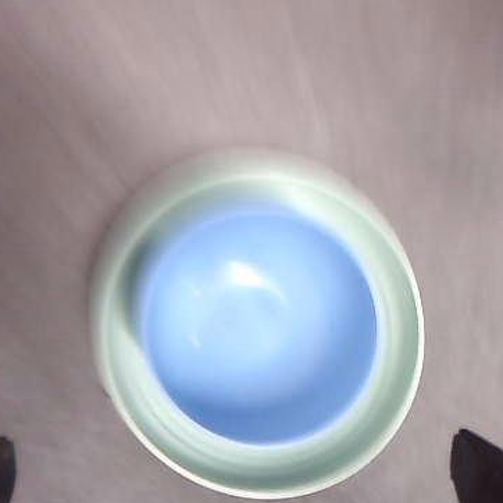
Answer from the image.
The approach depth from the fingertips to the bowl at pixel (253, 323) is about 10.3 inches.
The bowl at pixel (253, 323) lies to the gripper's right.
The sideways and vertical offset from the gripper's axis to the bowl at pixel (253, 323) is 0.4 inches right and 3.2 inches down.
